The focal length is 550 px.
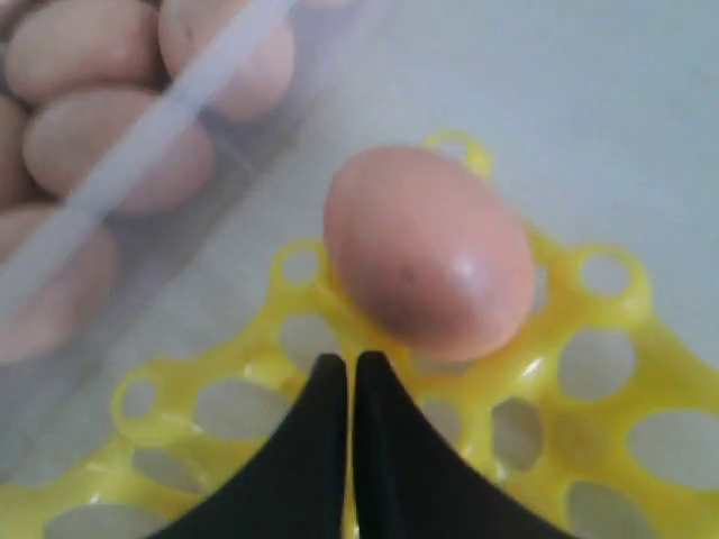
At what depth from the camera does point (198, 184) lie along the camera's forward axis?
0.179 meters

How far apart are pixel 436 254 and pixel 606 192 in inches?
2.79

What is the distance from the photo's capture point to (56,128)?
0.162 metres

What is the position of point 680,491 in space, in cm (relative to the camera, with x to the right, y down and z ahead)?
(8.3, 6.3, 14.5)

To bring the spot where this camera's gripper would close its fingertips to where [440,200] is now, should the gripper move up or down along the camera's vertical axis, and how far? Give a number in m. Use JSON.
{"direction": "up", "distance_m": 0.044}

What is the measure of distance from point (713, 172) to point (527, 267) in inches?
2.90

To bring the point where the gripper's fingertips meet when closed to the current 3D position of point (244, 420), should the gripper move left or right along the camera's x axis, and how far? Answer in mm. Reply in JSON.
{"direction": "left", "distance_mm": 34}

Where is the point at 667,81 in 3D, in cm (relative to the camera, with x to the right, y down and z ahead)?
(9.9, -5.3, 17.9)

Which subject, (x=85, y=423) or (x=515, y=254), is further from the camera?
(x=85, y=423)

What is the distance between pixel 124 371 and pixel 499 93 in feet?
0.509

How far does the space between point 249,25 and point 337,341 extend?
0.097 metres

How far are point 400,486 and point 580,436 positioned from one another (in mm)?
101

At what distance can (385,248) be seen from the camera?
0.449 feet

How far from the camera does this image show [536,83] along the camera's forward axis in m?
0.187

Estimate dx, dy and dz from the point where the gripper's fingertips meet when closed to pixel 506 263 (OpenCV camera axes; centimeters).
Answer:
(3.7, -2.8, 1.7)

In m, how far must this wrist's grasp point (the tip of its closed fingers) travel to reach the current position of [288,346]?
0.059

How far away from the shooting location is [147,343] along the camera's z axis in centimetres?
18.4

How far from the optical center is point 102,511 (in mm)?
171

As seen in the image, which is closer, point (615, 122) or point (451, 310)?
point (451, 310)

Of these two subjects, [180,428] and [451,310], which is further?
[180,428]

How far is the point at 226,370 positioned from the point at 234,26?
104 mm

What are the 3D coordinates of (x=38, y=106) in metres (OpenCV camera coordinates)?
(-0.104, -0.046, 0.182)

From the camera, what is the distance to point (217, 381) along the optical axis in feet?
0.578

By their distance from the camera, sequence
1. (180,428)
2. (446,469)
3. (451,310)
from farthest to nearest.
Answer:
1. (180,428)
2. (451,310)
3. (446,469)

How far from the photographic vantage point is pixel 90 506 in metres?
0.172

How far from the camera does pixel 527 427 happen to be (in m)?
0.156

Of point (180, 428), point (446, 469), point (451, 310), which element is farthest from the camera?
point (180, 428)
